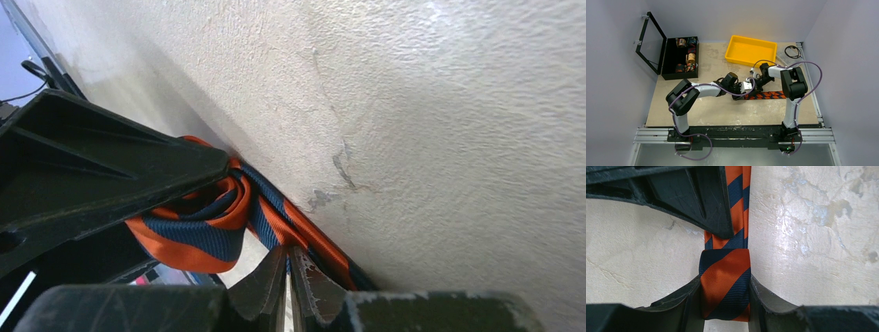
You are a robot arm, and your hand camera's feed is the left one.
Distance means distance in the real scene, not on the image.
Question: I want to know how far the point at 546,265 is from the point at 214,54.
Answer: 11.9 centimetres.

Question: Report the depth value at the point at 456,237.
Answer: 8.3 centimetres.

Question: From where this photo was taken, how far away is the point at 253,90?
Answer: 12.1 centimetres.

